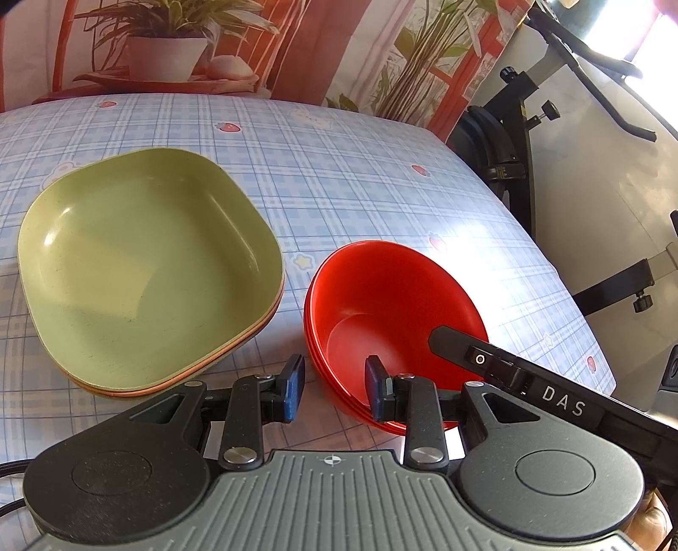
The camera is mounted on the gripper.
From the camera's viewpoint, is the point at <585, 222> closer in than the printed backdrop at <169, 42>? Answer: Nope
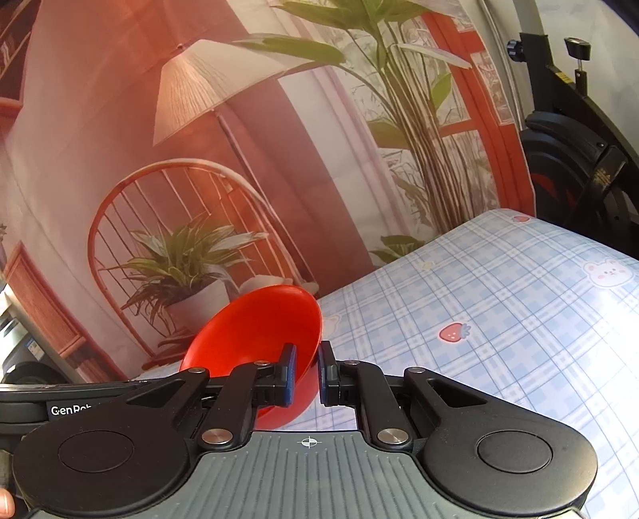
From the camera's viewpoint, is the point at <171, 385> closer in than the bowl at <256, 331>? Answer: Yep
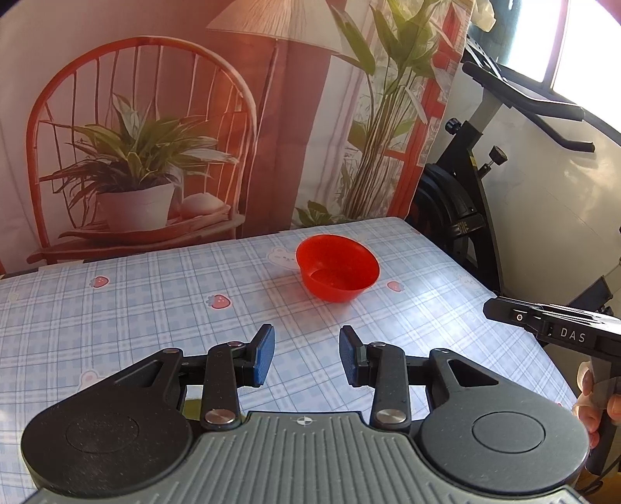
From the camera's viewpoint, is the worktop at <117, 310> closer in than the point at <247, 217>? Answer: Yep
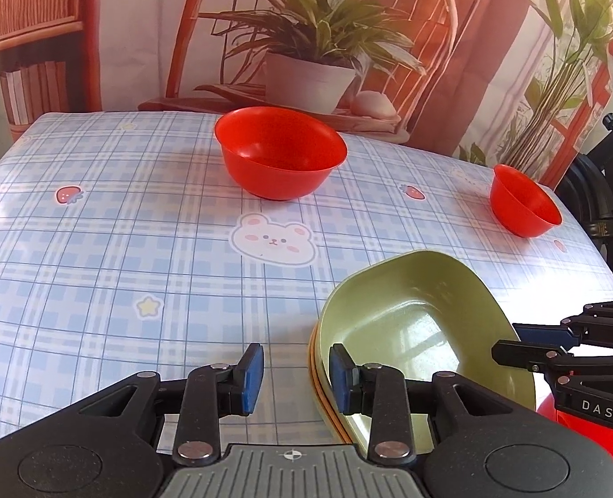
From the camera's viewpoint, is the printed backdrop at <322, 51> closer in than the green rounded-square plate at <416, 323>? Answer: Nope
